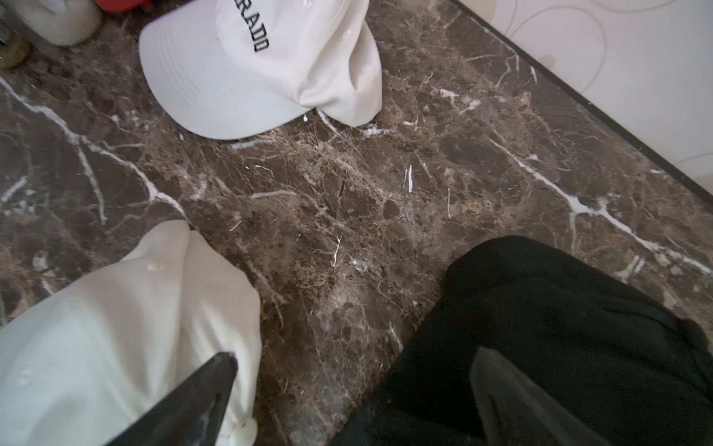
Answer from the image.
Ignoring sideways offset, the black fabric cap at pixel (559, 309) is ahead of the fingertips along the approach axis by 3.7 cm.
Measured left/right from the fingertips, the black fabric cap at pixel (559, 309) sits 10.7 cm to the right.
